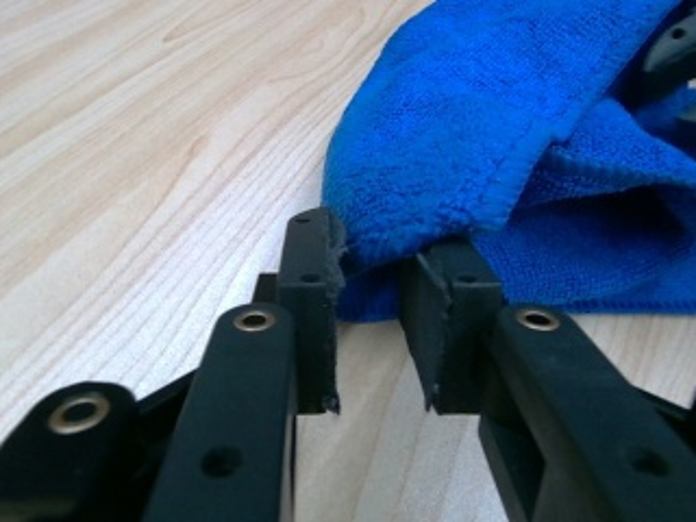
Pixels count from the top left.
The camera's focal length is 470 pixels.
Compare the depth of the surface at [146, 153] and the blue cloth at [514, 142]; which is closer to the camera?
The blue cloth at [514, 142].
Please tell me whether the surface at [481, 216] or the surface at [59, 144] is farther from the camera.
The surface at [59, 144].
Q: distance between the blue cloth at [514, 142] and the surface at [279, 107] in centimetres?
12.6 cm.
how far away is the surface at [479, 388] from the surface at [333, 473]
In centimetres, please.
5.7 cm.
